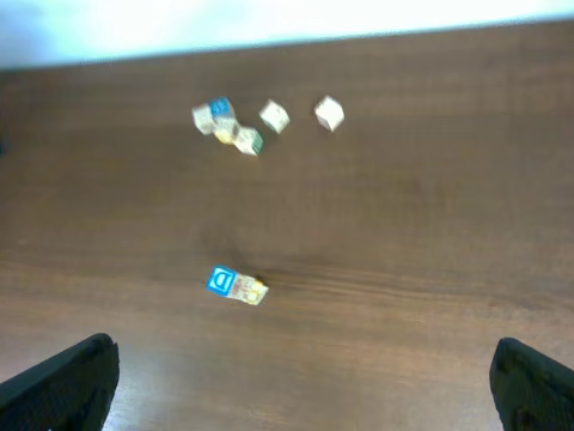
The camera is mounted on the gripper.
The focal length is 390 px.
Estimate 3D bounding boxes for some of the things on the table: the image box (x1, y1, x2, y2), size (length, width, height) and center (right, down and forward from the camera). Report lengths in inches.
white toy block: [315, 96, 344, 132], [1.5, 1.4, 1.3], [2.6, -5.9, 23.2] in
white toy block: [234, 127, 263, 156], [1.4, 1.4, 1.3], [-2.2, -4.4, 24.2] in
white toy block: [259, 99, 289, 134], [1.4, 1.3, 1.3], [-0.7, -6.0, 24.3] in
white toy block: [214, 117, 240, 145], [1.4, 1.3, 1.3], [-3.6, -5.3, 24.9] in
white toy block: [193, 104, 215, 135], [1.5, 1.3, 1.2], [-5.3, -6.2, 25.8] in

